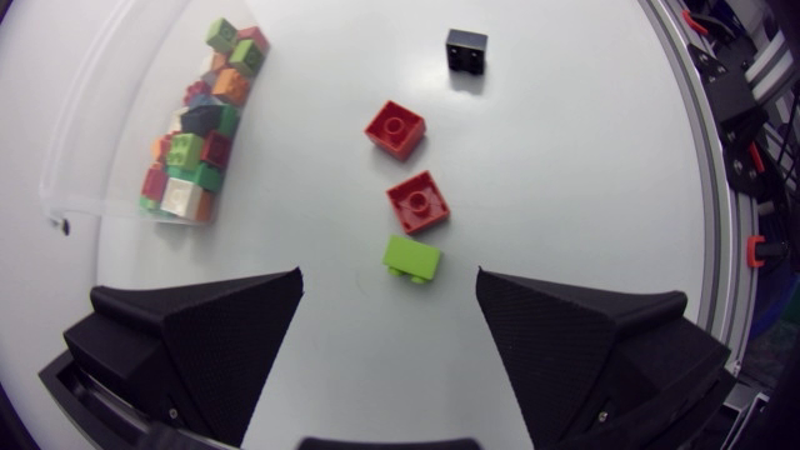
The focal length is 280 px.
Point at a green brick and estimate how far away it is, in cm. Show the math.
Pixel: (413, 256)
Endpoints: (386, 252), (435, 268)
Size in pixels = √((435 − 386)² + (268 − 252)²) = 52 px
Real size ≈ 3.0 cm
Distance from the camera = focal length × real size ÷ size in pixels = 280 × 3.0 ÷ 52 = 16.2 cm
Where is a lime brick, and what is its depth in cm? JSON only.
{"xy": [245, 60], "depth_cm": 24.6}
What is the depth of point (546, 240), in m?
0.175
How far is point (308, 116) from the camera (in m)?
0.242
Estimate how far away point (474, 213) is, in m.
0.192
